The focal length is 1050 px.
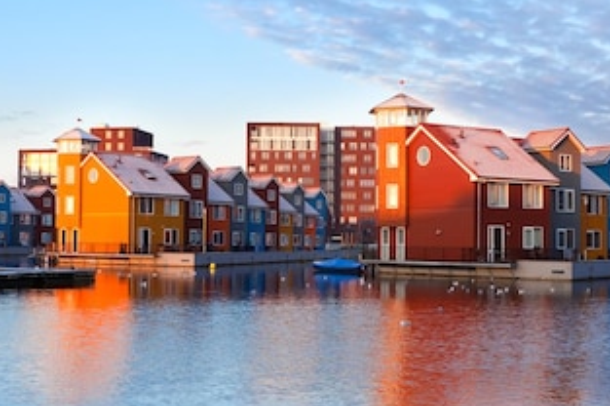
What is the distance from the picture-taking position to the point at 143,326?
127 feet

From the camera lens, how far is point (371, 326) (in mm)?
39874

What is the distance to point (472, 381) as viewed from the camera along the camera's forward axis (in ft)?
85.3

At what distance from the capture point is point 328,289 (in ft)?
213

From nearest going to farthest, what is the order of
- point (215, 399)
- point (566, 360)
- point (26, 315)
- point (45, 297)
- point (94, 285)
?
point (215, 399) < point (566, 360) < point (26, 315) < point (45, 297) < point (94, 285)

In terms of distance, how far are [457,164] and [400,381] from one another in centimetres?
5615

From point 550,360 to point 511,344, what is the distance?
3.63 m

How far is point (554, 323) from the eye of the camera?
4278 cm

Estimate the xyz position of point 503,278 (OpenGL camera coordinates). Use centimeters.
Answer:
(1436, -546, -7813)

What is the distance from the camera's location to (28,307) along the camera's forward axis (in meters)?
48.6

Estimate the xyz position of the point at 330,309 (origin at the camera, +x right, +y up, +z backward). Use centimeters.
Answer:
(115, -490, -4882)

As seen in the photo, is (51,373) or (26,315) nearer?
(51,373)

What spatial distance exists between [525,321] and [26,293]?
96.8ft

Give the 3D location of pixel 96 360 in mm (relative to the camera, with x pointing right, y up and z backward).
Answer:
(-5794, -4371, -28951)

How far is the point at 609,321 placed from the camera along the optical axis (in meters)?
44.4

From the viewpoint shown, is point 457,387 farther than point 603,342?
No

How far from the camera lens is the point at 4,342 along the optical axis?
33193mm

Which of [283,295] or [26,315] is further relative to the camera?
[283,295]

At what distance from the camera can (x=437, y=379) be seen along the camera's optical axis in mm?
26248

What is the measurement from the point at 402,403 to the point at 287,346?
10.5 meters

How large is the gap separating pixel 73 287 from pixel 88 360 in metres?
38.1

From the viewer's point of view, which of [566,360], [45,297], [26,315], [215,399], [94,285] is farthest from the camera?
[94,285]

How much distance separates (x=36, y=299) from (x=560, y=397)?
36125 millimetres
